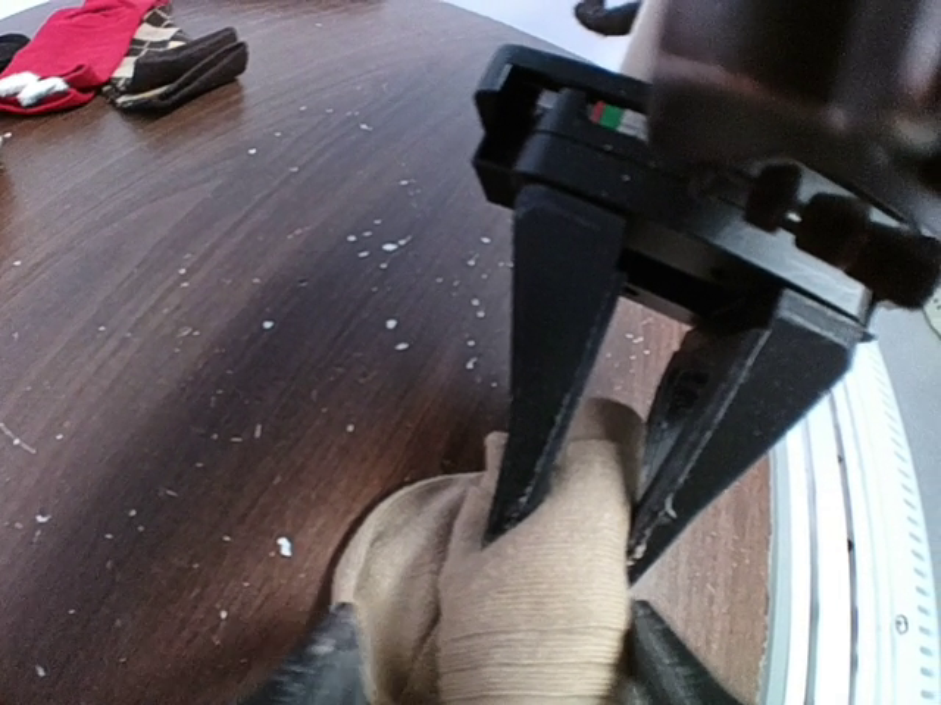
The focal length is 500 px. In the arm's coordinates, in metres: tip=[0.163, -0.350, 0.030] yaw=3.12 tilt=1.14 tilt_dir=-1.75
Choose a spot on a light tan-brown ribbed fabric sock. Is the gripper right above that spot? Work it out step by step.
Light tan-brown ribbed fabric sock: pixel (518, 620)
Where the gripper would land: (488, 619)
Error right in the picture ≈ 0.000 m
Error up in the picture ≈ -0.003 m
Picture right, in the arm's axes = (cos(yaw), sin(yaw)) = (cos(3.12), sin(3.12)) = (-1.000, 0.022)
Picture up, in the arm's axes = (-sin(yaw), cos(yaw)) = (-0.022, -1.000)
Move = error right × picture right + error up × picture up = 0.000 × (-1.000, 0.022) + (-0.003) × (-0.022, -1.000) = (0.000, 0.003) m
Target = tip + move = (0.163, -0.350) + (0.000, 0.003) = (0.163, -0.347) m
Distance to move = √(0.000² + 0.003²) = 0.003 m
Lined up (within 0.02 m)? 0.003 < 0.02, so yes
